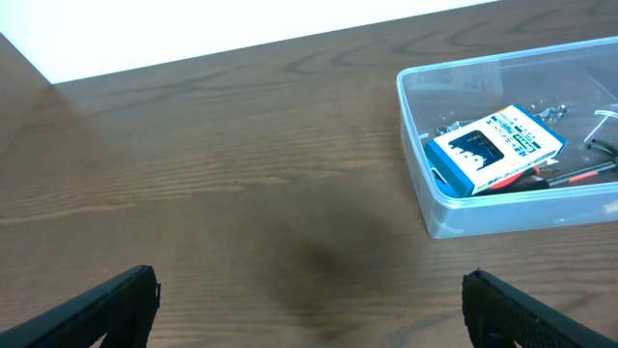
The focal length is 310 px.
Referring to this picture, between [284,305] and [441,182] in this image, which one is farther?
[441,182]

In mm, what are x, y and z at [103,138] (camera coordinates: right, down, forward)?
(-357, -61, 536)

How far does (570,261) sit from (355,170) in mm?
243

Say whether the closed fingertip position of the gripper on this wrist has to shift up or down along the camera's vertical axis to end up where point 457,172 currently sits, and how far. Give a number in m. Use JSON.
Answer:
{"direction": "up", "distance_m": 0.035}

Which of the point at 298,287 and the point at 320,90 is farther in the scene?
the point at 320,90

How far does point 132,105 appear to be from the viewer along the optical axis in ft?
1.91

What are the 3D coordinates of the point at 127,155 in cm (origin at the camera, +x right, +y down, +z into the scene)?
(-29.6, -3.1, 50.3)

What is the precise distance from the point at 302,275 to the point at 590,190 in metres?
0.27

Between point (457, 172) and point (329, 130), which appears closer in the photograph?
point (457, 172)

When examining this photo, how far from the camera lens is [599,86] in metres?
0.40

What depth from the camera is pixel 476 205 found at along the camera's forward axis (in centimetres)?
25.7

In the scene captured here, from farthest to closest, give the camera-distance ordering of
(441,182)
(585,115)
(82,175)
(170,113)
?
1. (170,113)
2. (82,175)
3. (585,115)
4. (441,182)

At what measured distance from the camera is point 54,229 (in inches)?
17.09

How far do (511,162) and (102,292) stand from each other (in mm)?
379

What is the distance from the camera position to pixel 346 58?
56.2 centimetres

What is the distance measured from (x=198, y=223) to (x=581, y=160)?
47.5 centimetres

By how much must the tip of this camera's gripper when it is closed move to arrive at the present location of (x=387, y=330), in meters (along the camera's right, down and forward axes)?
(0.074, 0.116, 0.203)

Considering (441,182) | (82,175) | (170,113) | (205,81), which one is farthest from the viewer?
(205,81)

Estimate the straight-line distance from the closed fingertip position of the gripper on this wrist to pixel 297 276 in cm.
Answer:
26.0

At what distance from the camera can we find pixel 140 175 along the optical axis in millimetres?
470

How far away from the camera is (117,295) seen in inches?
3.03

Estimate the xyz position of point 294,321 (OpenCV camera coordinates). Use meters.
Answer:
(-0.017, 0.149, 0.316)

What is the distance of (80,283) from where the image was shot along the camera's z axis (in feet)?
1.24

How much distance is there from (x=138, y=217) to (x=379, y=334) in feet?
1.11

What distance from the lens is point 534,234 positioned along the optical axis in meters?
0.33

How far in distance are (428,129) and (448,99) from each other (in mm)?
48

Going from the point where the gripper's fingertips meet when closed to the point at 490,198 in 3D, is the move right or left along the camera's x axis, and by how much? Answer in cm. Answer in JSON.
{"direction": "right", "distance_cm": 14.8}
